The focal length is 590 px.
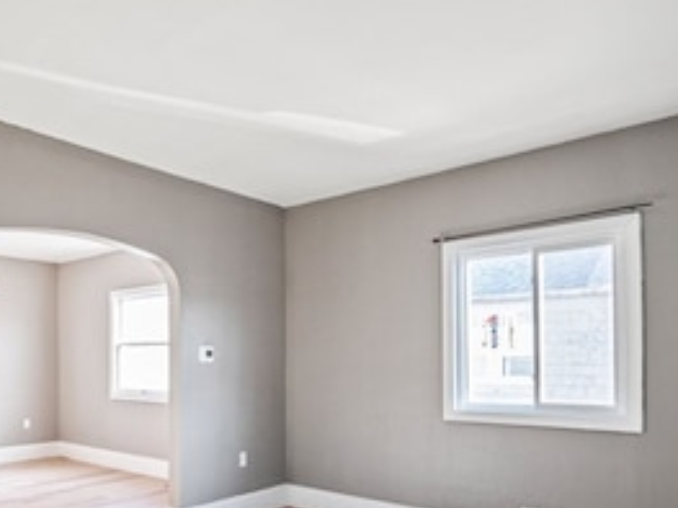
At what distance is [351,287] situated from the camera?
4.97m

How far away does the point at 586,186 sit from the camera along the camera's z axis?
421 cm

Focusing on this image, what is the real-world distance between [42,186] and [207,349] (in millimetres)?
1749

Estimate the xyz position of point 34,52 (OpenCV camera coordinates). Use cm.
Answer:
(-141, -90, 264)

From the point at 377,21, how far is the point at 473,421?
274cm

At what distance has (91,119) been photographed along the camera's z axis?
336 cm

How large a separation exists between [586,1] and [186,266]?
9.34ft

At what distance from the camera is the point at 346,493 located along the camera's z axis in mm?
4667

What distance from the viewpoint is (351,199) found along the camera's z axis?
201 inches

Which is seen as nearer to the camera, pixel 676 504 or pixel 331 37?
pixel 331 37

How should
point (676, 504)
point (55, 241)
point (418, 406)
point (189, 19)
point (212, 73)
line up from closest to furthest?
1. point (189, 19)
2. point (212, 73)
3. point (676, 504)
4. point (418, 406)
5. point (55, 241)

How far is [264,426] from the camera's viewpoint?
15.9 feet

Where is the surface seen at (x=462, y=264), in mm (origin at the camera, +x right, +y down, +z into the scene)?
(805, 133, 4559)

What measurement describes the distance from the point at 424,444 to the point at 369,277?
1372mm

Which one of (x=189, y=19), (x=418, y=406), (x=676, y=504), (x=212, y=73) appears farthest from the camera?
(x=418, y=406)

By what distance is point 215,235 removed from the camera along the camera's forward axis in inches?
185

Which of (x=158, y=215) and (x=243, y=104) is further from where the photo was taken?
(x=158, y=215)

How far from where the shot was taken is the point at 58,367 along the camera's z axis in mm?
7321

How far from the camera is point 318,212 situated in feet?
17.3

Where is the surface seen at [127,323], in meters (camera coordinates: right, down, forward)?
(-2.67, 0.87, 6.88)

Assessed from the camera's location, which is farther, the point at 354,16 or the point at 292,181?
the point at 292,181

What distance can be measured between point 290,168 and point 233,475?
2432 millimetres

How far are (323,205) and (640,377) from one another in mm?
2637
